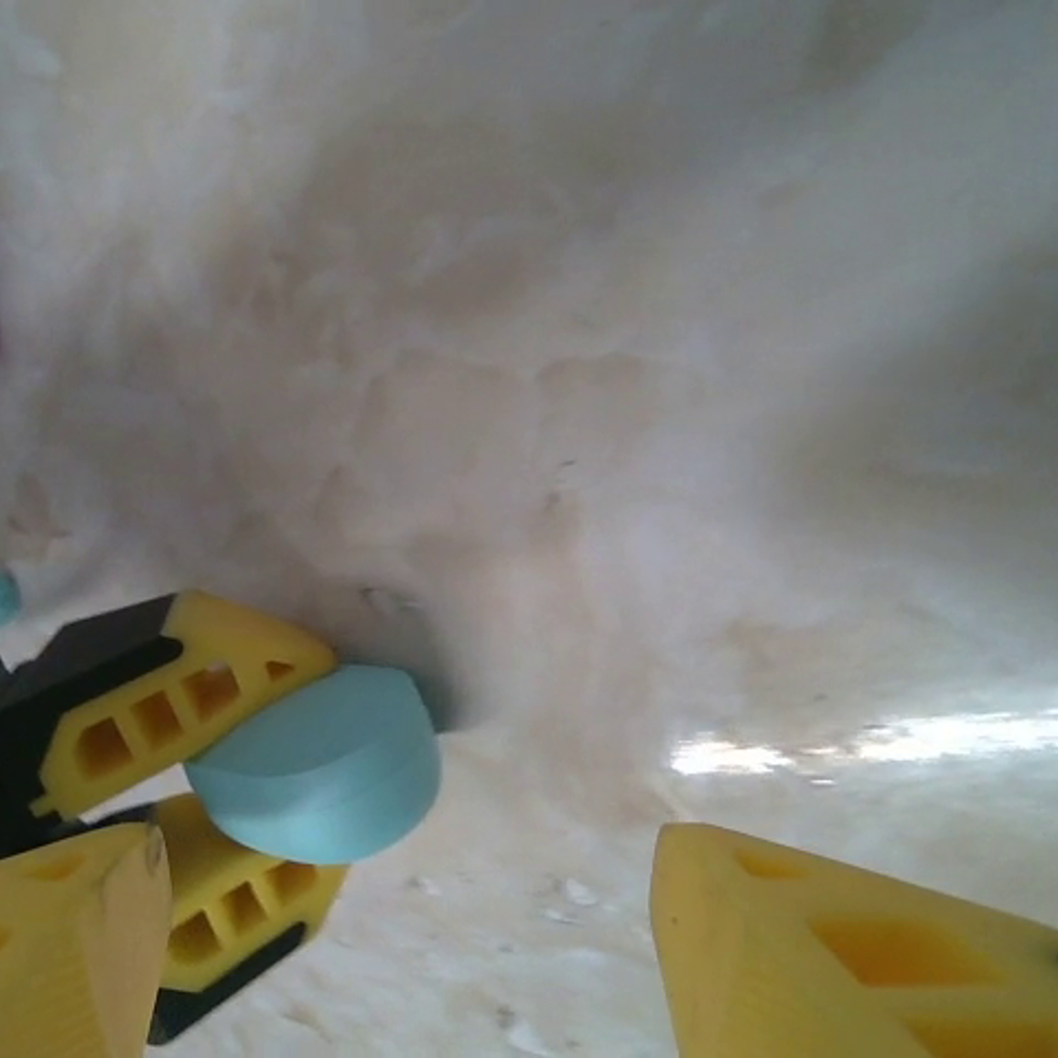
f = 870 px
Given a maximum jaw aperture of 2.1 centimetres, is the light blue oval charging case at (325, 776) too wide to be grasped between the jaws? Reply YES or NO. YES
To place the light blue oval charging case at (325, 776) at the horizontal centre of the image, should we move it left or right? right
